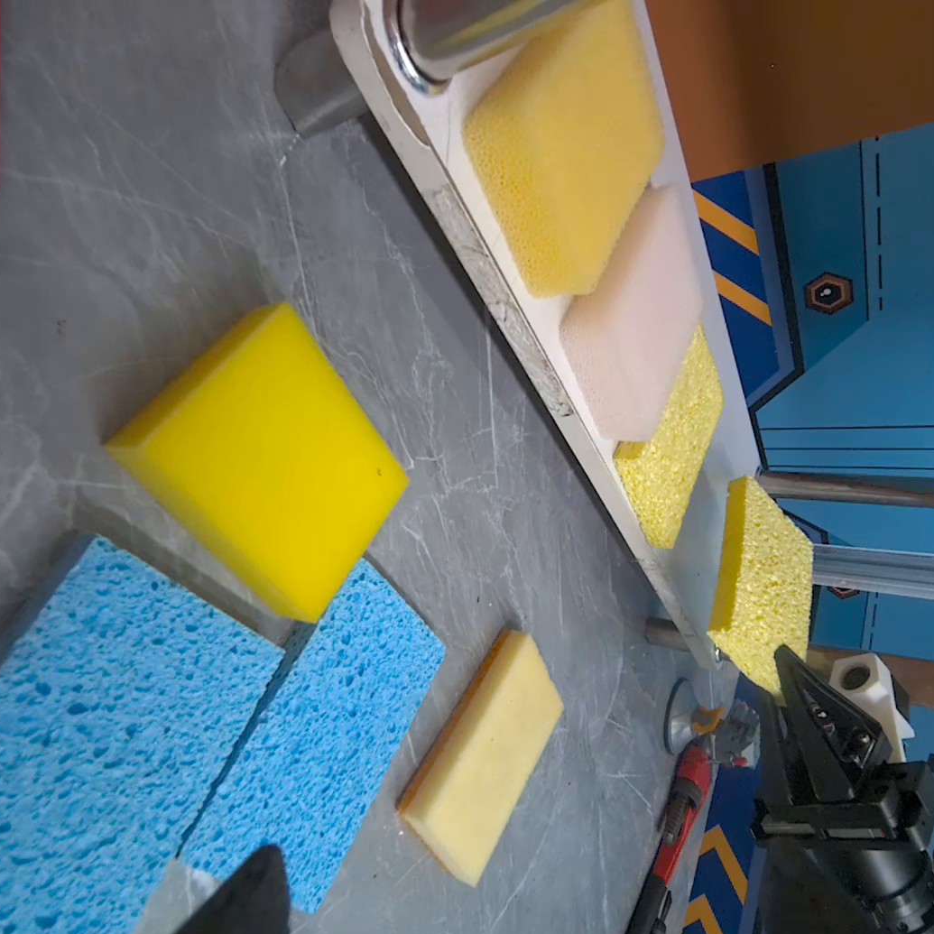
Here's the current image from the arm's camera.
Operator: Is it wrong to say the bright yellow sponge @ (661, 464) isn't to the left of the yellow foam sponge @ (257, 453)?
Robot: no
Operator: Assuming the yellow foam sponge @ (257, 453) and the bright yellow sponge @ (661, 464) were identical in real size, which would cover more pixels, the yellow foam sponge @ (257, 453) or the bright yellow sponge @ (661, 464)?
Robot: the yellow foam sponge
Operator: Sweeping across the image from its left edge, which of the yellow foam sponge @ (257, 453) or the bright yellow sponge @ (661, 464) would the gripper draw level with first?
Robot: the yellow foam sponge
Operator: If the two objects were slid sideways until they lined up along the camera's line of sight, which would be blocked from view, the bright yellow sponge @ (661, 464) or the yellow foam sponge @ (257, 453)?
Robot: the bright yellow sponge
